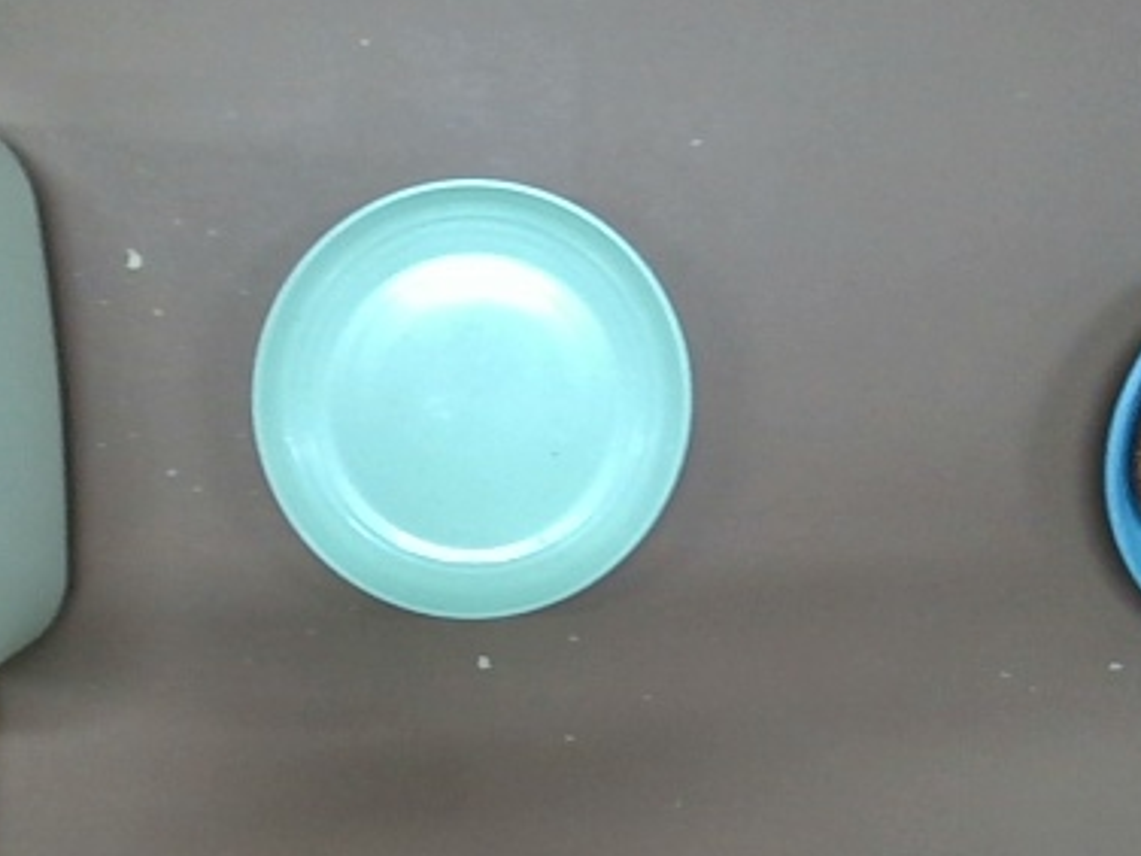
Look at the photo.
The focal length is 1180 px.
The estimated width of the plate at pixel (468, 390) is 20 cm.
In camera coordinates, the plate at pixel (468, 390) has a depth of 55 cm.
